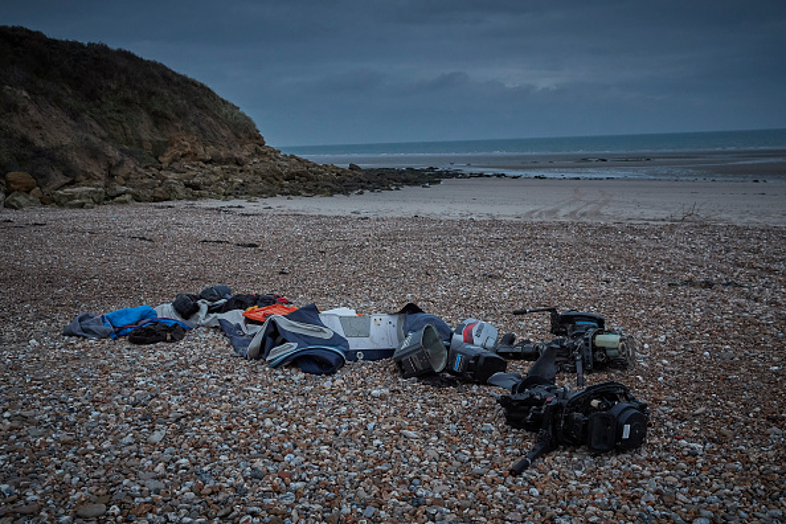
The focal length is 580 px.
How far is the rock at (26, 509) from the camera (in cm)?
400.4
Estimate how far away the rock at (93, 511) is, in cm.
403.1
